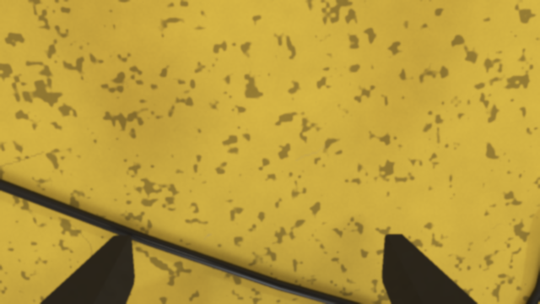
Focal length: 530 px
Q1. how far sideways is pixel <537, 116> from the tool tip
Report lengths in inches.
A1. Right: 3.9 in.

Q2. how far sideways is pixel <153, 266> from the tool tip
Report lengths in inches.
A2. Left: 1.6 in.

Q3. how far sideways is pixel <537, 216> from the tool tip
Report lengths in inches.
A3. Right: 4.1 in.

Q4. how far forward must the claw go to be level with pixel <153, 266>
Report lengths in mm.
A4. About 31 mm.

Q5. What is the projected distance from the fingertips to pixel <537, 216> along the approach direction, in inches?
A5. About 1.3 in.

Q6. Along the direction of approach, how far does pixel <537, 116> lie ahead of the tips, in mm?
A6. About 33 mm.

